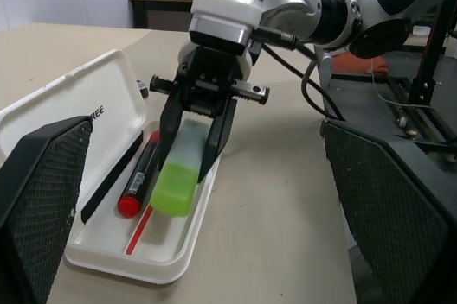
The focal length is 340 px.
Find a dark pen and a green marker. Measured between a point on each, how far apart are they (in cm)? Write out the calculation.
Dark pen: pixel (111, 177), depth ≈ 29.0 cm
Green marker: pixel (177, 179), depth ≈ 24.6 cm
Difference in the image plane ≈ 5.8 cm
Depth difference = 29.0 - 24.6 = 4.4 cm
Straight-line distance = sqrt(difference in the image plane^2 + depth difference^2) = sqrt(5.8^2 + 4.4^2) = 7.3 cm
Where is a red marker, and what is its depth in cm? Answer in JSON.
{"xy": [139, 174], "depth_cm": 28.4}
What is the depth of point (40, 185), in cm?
6.7
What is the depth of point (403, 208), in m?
0.066
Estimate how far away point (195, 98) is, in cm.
28.2
